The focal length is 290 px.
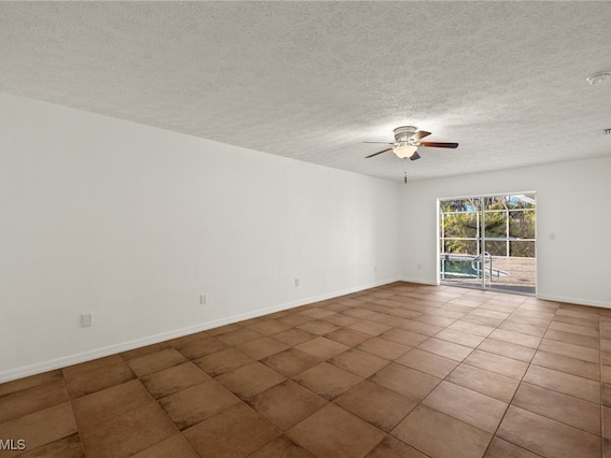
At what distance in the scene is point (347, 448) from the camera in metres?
1.86

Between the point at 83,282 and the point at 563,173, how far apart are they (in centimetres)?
781

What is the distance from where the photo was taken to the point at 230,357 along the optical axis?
3158mm

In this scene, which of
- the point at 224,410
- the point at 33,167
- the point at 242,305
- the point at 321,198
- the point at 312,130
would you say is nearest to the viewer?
the point at 224,410

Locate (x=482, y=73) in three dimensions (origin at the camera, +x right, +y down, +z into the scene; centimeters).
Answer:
(142, -125, 238)

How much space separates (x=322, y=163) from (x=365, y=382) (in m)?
3.95

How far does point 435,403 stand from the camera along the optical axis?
2358mm

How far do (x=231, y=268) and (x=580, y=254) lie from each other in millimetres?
6231

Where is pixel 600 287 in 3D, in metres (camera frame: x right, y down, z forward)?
(5.18, 1.03, 5.28)

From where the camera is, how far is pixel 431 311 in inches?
196

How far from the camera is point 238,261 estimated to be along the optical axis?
4372 millimetres

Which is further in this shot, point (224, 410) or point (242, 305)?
point (242, 305)

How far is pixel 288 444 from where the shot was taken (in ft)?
6.21

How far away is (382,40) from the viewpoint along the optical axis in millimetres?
1939

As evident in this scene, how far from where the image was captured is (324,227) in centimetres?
580

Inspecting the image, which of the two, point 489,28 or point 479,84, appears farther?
point 479,84

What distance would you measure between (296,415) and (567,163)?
6.52m

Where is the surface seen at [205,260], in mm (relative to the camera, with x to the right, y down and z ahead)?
(-1404, 443, 3999)

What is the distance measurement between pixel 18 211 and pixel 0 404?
65.4 inches

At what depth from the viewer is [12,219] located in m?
2.62

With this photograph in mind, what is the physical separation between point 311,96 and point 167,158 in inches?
81.6

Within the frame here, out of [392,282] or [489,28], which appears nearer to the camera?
[489,28]

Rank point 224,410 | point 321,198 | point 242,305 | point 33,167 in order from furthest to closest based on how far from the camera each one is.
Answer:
point 321,198 > point 242,305 > point 33,167 > point 224,410
